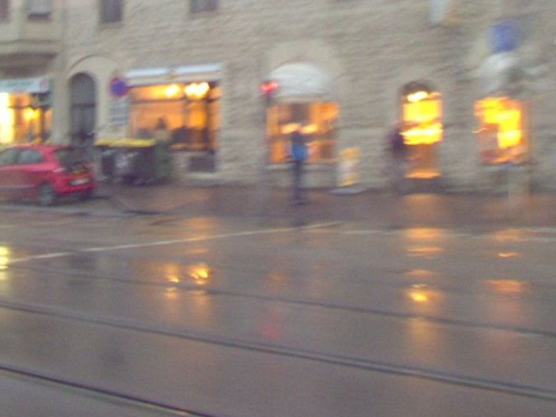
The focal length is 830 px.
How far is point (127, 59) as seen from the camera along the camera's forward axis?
2646 cm

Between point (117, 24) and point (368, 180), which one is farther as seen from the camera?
point (117, 24)

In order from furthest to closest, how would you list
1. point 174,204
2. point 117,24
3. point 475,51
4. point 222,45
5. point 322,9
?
point 117,24
point 222,45
point 322,9
point 475,51
point 174,204

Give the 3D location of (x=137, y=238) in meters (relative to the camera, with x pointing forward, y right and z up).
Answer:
(13.08, -2.22, -0.47)

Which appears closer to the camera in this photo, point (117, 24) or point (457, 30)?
point (457, 30)

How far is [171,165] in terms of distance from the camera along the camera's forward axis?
2565 centimetres

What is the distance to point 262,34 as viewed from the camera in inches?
939

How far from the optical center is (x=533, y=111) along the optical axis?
2240cm

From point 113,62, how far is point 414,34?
10321mm

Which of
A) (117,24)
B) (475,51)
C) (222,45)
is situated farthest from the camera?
(117,24)

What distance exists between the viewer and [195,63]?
82.1ft

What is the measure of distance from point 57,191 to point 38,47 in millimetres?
9180

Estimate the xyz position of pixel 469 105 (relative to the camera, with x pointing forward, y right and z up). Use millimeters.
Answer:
(21249, 4724, 2511)

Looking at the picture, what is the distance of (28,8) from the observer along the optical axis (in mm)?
27481

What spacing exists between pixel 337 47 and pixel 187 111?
9.96m

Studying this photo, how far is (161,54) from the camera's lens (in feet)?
84.4

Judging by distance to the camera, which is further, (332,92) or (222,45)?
(222,45)

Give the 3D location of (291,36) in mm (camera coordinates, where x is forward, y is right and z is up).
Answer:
(23343, 376, 4714)

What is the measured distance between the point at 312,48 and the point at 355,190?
4.19 metres

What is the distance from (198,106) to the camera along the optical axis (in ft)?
104

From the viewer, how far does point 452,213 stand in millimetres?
17650

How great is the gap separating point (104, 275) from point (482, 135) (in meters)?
12.8

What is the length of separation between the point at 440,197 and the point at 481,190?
1411 millimetres
